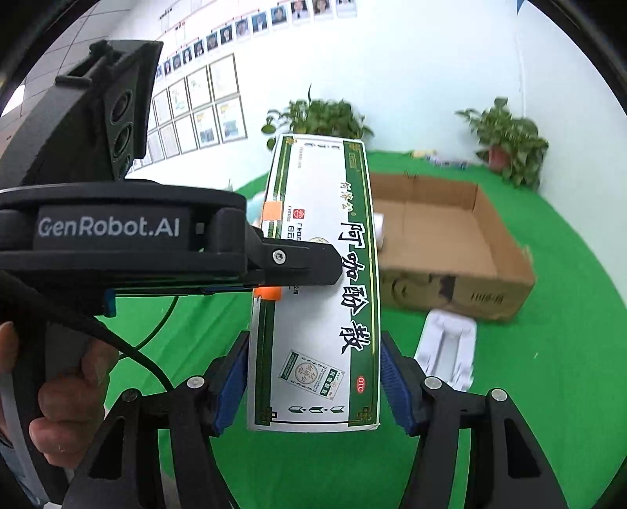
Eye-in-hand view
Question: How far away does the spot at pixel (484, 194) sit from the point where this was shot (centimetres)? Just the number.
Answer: 39.5

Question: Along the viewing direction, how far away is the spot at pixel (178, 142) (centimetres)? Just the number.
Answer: 155.0

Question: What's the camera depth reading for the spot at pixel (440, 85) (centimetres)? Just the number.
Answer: 79.6

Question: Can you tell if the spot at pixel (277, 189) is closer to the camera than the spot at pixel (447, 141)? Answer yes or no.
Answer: yes

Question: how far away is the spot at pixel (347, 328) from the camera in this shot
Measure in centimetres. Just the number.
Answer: 11.2

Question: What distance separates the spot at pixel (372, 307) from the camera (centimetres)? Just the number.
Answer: 11.6

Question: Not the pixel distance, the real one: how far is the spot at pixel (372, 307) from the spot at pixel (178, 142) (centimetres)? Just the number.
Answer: 213.3

